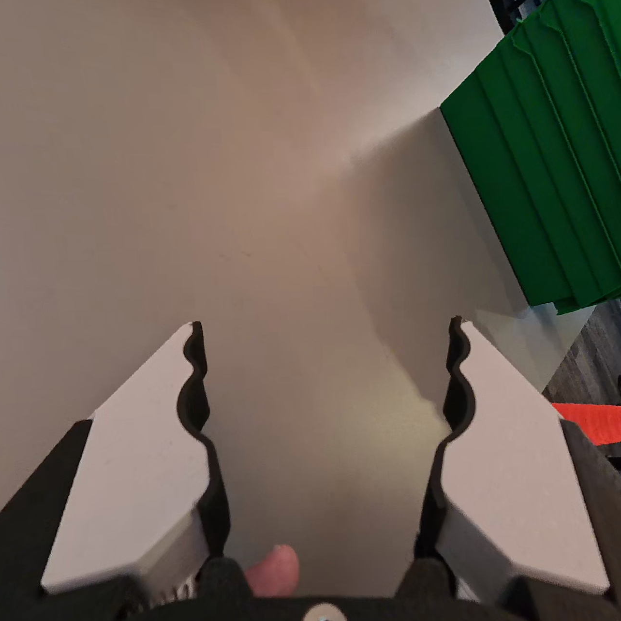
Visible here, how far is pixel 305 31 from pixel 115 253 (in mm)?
280

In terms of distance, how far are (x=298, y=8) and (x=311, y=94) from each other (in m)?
0.09

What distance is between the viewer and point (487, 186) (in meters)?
0.48

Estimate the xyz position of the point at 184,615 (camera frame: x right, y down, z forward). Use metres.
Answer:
(-0.016, 0.040, 0.046)

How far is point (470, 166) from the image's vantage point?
0.48 metres

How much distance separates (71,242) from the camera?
0.636ft

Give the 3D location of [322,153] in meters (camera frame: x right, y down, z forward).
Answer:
(0.011, -0.121, 0.330)

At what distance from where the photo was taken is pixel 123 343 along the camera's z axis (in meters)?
0.19

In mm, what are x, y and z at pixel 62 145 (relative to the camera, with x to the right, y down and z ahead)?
(-120, -77, 208)

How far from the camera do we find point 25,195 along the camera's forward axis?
0.19 meters

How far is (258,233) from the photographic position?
0.862 feet

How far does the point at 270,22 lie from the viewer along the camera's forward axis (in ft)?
1.12

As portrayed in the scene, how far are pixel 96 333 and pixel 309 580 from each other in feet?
0.56

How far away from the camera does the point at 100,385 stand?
178mm

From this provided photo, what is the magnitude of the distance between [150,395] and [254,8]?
34.6 cm

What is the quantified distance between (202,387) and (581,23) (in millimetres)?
475

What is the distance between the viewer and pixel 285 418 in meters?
0.23
